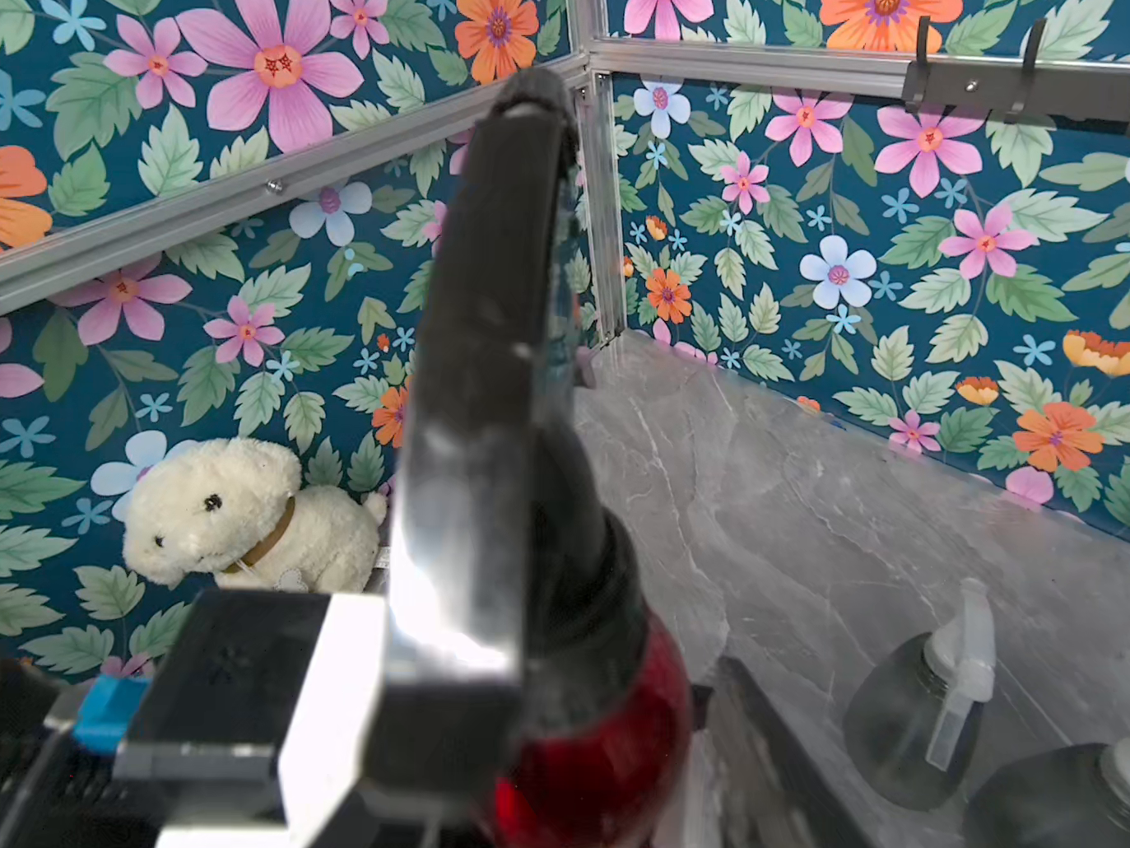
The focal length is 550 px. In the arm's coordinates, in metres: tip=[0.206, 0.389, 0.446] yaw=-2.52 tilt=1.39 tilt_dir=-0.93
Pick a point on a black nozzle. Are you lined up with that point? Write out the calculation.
Black nozzle: at (491, 373)
Going straight down, the gripper lands at: (576, 692)
Error right in the image ~ 0.001 m
Error up in the image ~ -0.008 m, ignoring height (the point only appears above the landing spot because of the viewpoint)
Image right, in the arm's axes = (cos(yaw), sin(yaw)) = (cos(-2.52), sin(-2.52)) = (-0.813, -0.582)
Image up, in the arm's axes = (-sin(yaw), cos(yaw)) = (0.582, -0.813)
Move = error right * image right + error up * image up = 0.001 * (-0.813, -0.582) + (-0.008) * (0.582, -0.813) = (-0.005, 0.006) m
Goal = tip + move = (0.206, 0.389) + (-0.005, 0.006) = (0.201, 0.395) m
Distance to move = sqrt((-0.005)**2 + 0.006**2) = 0.008 m
Lined up (within 0.02 m)? 0.008 < 0.02, so yes
